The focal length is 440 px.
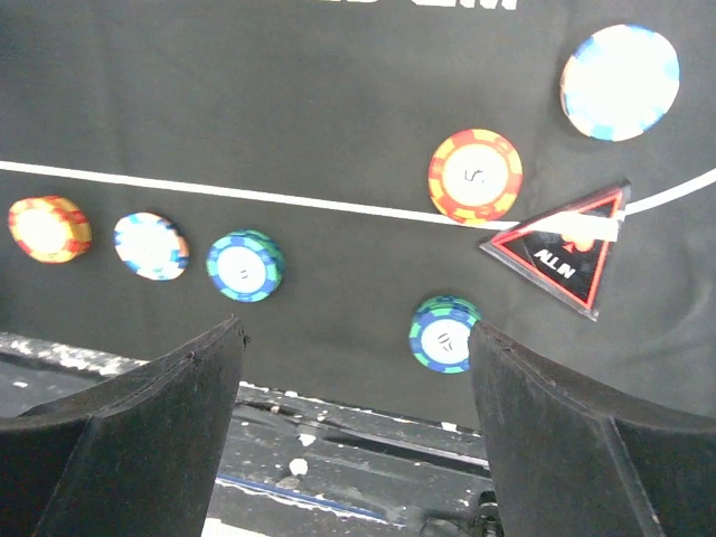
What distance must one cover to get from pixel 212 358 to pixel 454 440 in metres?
0.214

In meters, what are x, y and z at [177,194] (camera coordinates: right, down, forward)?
(-0.102, -0.045, 0.247)

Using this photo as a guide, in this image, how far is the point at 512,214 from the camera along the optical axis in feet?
0.696

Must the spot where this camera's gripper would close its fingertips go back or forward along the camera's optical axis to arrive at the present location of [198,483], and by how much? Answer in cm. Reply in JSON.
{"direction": "back", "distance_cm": 4.2}

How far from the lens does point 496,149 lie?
0.190 metres

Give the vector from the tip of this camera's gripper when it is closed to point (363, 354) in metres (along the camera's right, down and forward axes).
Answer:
(0.004, 0.029, 0.117)

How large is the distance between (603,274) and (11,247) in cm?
36.0

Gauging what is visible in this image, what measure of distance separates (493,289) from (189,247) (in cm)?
17.6

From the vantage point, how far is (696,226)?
197 mm

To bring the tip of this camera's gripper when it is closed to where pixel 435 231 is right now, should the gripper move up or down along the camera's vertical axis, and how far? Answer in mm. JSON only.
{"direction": "up", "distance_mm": 41}

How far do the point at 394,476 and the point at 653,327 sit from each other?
19.2 centimetres

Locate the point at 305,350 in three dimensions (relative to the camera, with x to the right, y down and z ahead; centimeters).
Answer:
(-3.3, 4.8, 27.4)

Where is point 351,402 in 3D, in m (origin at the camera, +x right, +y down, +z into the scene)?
(-0.004, 0.083, 0.284)

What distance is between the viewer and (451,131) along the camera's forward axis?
20.3 centimetres

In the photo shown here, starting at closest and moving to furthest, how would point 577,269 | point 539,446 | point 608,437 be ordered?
point 608,437, point 539,446, point 577,269

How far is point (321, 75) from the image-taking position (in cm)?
20.5

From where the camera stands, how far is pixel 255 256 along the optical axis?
0.238 metres

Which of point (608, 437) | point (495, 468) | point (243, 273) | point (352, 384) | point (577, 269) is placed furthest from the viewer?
point (352, 384)

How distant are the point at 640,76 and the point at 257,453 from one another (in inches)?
12.78

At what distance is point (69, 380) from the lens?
1.129 feet

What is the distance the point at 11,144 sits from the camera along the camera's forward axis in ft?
0.843

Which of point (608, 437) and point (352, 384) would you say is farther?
point (352, 384)

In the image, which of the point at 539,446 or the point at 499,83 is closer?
the point at 539,446

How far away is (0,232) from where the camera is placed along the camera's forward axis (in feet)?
0.941

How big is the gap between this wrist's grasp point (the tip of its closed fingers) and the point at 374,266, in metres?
0.094
